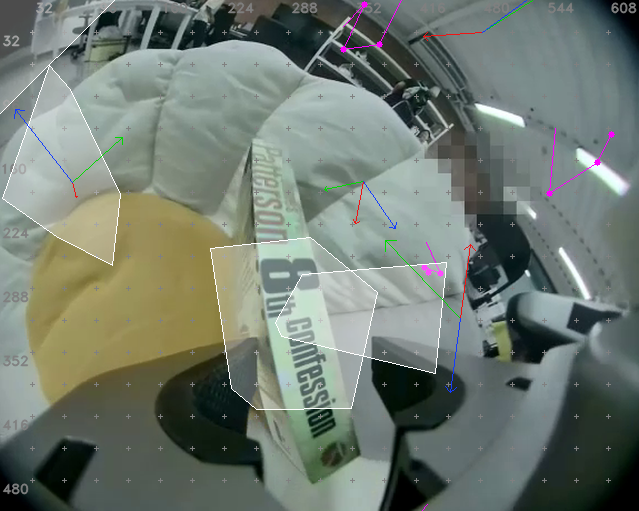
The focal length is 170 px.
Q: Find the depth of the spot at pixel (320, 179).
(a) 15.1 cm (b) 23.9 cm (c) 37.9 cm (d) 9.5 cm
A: b
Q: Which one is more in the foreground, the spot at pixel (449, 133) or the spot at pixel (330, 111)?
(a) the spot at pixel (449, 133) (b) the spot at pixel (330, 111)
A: b
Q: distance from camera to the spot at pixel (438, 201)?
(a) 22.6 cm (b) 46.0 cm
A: a
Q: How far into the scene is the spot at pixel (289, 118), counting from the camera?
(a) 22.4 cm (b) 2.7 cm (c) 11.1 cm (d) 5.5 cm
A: a
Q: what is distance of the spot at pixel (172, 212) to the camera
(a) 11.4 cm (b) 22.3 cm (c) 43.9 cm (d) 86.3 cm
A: b
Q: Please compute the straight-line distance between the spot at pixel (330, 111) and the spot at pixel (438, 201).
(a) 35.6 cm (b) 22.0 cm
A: b
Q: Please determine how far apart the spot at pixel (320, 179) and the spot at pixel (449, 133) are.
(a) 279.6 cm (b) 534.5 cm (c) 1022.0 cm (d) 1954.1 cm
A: b
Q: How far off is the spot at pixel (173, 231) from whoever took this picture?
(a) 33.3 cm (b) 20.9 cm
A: b
